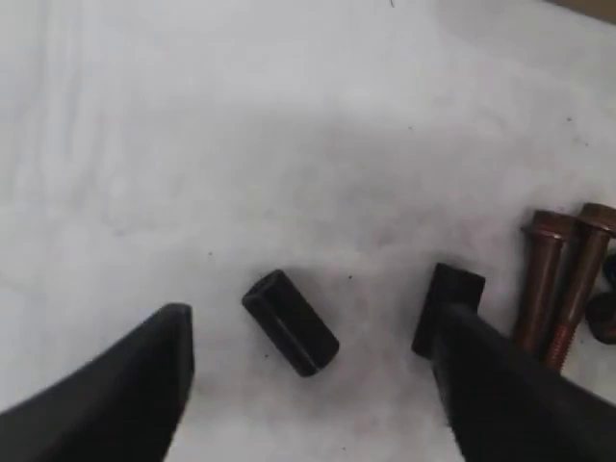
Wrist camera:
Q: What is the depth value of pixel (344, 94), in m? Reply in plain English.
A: The camera is separated from pixel (344, 94) by 0.177 m.
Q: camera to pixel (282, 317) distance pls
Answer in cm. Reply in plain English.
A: Seen from the camera, pixel (282, 317) lies at a depth of 15.8 cm.
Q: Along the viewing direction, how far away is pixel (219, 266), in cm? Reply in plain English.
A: The range from the camera to pixel (219, 266) is 17.0 cm.
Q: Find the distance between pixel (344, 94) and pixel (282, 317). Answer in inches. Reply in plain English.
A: In the real scene, pixel (344, 94) and pixel (282, 317) are separated by 3.3 in, point to point.
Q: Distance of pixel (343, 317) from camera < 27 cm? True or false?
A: true
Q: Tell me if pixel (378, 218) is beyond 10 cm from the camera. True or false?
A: true
